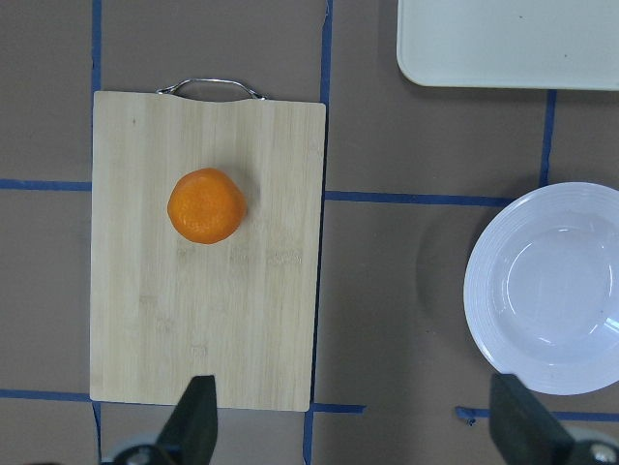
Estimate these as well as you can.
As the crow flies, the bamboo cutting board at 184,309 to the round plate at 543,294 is 39.1 cm.
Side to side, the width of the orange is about 6.9 cm.
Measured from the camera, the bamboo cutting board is 48.9 cm away.
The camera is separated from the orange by 41.2 cm.
